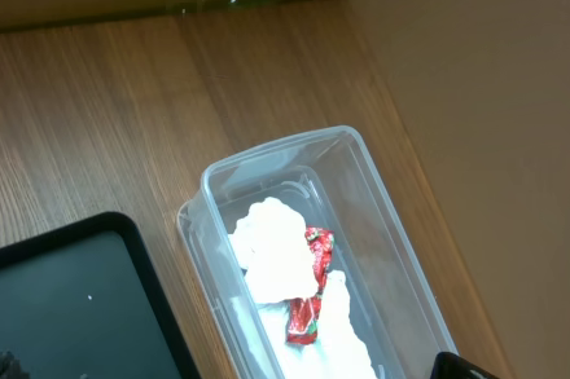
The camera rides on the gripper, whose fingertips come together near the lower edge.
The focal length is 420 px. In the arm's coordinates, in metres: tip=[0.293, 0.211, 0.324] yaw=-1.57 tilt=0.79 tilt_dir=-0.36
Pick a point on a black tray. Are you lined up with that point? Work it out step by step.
Black tray: pixel (53, 300)
Going straight down, the gripper lands at: (108, 347)
Gap right in the picture ≈ -0.054 m
Gap up in the picture ≈ 0.043 m
Picture right, in the arm's axes = (cos(yaw), sin(yaw)) = (cos(-1.57), sin(-1.57)) = (0.001, -1.000)
Picture up, in the arm's axes = (-sin(yaw), cos(yaw)) = (1.000, 0.001)
Move = gap right × picture right + gap up × picture up = -0.054 × (0.001, -1.000) + 0.043 × (1.000, 0.001) = (0.043, 0.054) m
Goal = tip + move = (0.293, 0.211) + (0.043, 0.054) = (0.336, 0.265) m
Distance to move = √(0.043² + 0.054²) = 0.069 m
Lined up (within 0.02 m)? 0.069 ≥ 0.02, so no
